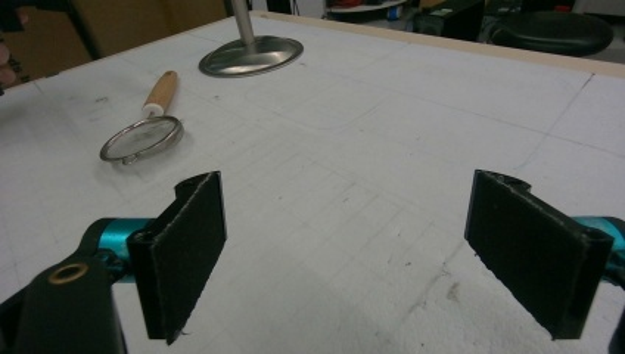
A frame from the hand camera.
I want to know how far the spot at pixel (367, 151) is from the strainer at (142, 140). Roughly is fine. ~0.21 metres.
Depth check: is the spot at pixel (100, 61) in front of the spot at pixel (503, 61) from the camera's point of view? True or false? False.
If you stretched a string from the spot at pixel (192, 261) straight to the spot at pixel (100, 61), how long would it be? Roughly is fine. ~0.59 metres.
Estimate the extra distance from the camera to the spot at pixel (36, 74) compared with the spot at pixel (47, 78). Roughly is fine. ~1.03 metres.
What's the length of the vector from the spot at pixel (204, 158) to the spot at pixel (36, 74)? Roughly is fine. ~1.81 metres.
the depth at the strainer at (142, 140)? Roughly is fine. ~0.30 metres.
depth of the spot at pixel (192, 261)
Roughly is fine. ~0.08 metres.
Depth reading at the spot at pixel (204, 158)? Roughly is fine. ~0.27 metres.
